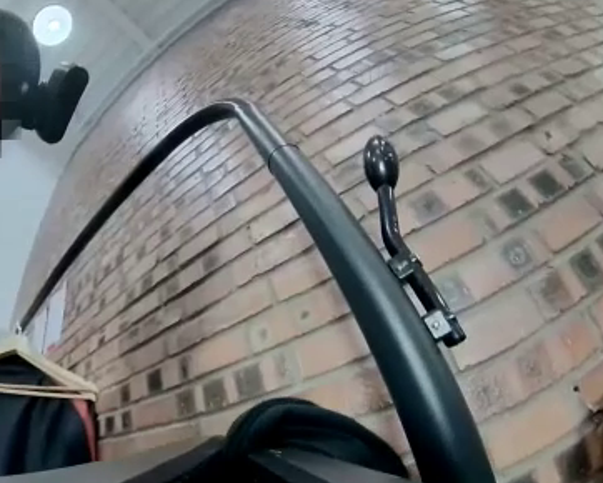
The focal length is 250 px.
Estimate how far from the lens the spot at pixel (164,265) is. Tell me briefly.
Roughly 21.7 in.
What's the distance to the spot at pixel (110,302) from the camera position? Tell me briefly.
Maybe 22.8 in.
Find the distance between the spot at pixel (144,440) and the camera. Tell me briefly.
About 12.8 in from the camera.
